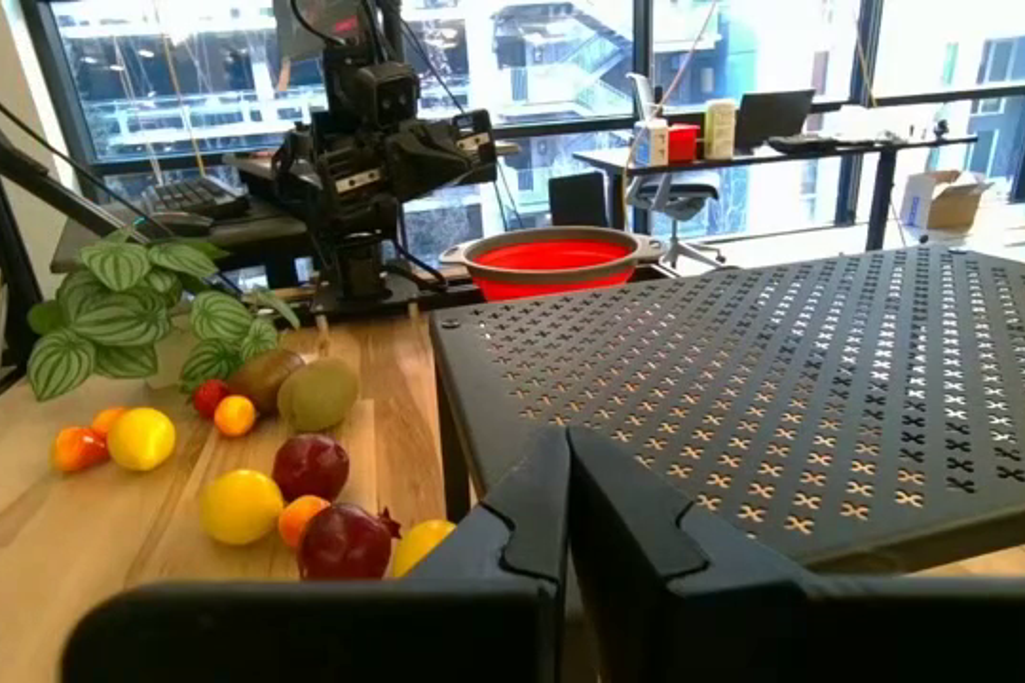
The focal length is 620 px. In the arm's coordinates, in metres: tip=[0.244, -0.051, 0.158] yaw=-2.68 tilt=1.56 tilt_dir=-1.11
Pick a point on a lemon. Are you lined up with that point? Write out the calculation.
Lemon: pixel (243, 499)
Where the gripper would land if lowered straight down: (586, 645)
Gap right in the picture ≈ -0.186 m
Gap up in the picture ≈ 0.213 m
Picture right, in the arm's axes = (cos(yaw), sin(yaw)) = (cos(-2.68), sin(-2.68)) = (-0.895, -0.445)
Picture up, in the arm's axes = (-sin(yaw), cos(yaw)) = (0.445, -0.895)
Move = gap right · picture right + gap up · picture up = -0.186 · (-0.895, -0.445) + 0.213 · (0.445, -0.895) = (0.261, -0.108) m
Goal = tip + move = (0.244, -0.051) + (0.261, -0.108) = (0.505, -0.159) m
Distance to move = √(0.261² + (-0.108)²) = 0.282 m
Lined up (within 0.02 m)? 0.282 ≥ 0.02, so no
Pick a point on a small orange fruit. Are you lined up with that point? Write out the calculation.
Small orange fruit: pixel (295, 518)
Where the gripper would land if lowered straight down: (586, 645)
Gap right in the picture ≈ -0.152 m
Gap up in the picture ≈ 0.202 m
Picture right, in the arm's axes = (cos(yaw), sin(yaw)) = (cos(-2.68), sin(-2.68)) = (-0.895, -0.445)
Picture up, in the arm's axes = (-sin(yaw), cos(yaw)) = (0.445, -0.895)
Move = gap right · picture right + gap up · picture up = -0.152 · (-0.895, -0.445) + 0.202 · (0.445, -0.895) = (0.226, -0.113) m
Goal = tip + move = (0.244, -0.051) + (0.226, -0.113) = (0.470, -0.164) m
Distance to move = √(0.226² + (-0.113)²) = 0.253 m
Lined up (within 0.02 m)? 0.253 ≥ 0.02, so no
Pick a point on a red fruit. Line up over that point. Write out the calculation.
Red fruit: pixel (310, 471)
Where the gripper would land if lowered straight down: (586, 645)
Gap right in the picture ≈ -0.157 m
Gap up in the picture ≈ 0.247 m
Picture right, in the arm's axes = (cos(yaw), sin(yaw)) = (cos(-2.68), sin(-2.68)) = (-0.895, -0.445)
Picture up, in the arm's axes = (-sin(yaw), cos(yaw)) = (0.445, -0.895)
Move = gap right · picture right + gap up · picture up = -0.157 · (-0.895, -0.445) + 0.247 · (0.445, -0.895) = (0.250, -0.151) m
Goal = tip + move = (0.244, -0.051) + (0.250, -0.151) = (0.494, -0.202) m
Distance to move = √(0.250² + (-0.151)²) = 0.292 m
Already lined up (within 0.02 m)? 0.292 ≥ 0.02, so no
